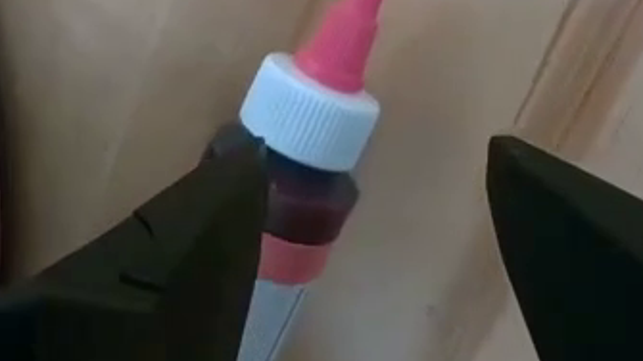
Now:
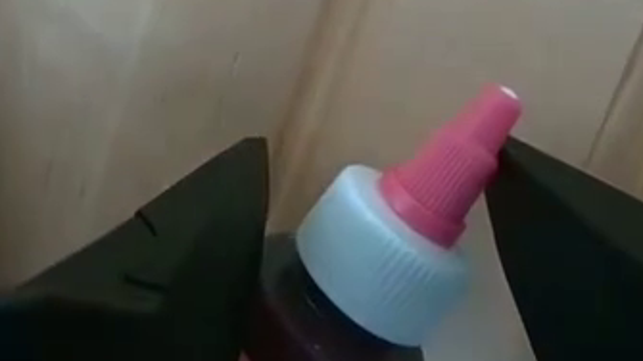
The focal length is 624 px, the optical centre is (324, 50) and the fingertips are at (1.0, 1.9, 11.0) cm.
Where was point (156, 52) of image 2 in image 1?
[171, 41]
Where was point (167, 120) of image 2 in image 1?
[179, 94]
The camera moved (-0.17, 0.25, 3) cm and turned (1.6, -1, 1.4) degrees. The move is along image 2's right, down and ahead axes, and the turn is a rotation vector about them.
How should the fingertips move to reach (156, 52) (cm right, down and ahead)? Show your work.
Same point in image 1: (171, 41)
Lens distortion: small
With the camera's turn undone = (171, 41) rotated by (-1.6, 1, -1.4) degrees = (183, 62)
Shift in x = 183 - 156 = 27 px
Pixels from centre = 183 - 324 = -141 px
Depth = (focal length · move right - pixels from centre · move ahead) / shift = (624 · (-0.17) - (-141) · 3) / 27 = (-106.08 - (-423)) / 27 = 316.92 / 27 = 11.7 cm
Right of the camera = (x - centre x) · depth / focal length = (156 - 324) · 11.7 / 624 = -3.1 cm
Down from the camera = (y - centre y) · depth / focal length = (52 - 50) · 11.7 / 624 = 0.0 cm
From the fingertips = (right, down, depth) - fingertips = (-3.1, 0.0, 11.7) - (1.0, 1.9, 11.0) = (-4.1, -1.9, 0.7) cm
Between the fingers? maybe
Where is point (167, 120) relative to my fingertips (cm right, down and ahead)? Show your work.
Same point in image 1: (179, 94)
Lens distortion: small
With the camera's turn undone = (179, 94) rotated by (-1.6, 1, -1.4) degrees = (191, 115)
Shift in x = 191 - 167 = 24 px
Pixels from centre = 191 - 324 = -133 px
Depth = (focal length · move right - pixels from centre · move ahead) / shift = (624 · (-0.17) - (-133) · 3) / 24 = (-106.08 - (-399)) / 24 = 292.92 / 24 = 12.2 cm
Right of the camera = (x - centre x) · depth / focal length = (167 - 324) · 12.2 / 624 = -3.1 cm
Down from the camera = (y - centre y) · depth / focal length = (120 - 50) · 12.2 / 624 = 1.4 cm
From the fingertips = (right, down, depth) - fingertips = (-3.1, 1.4, 12.2) - (1.0, 1.9, 11.0) = (-4.1, -0.5, 1.2) cm
Between the fingers? maybe
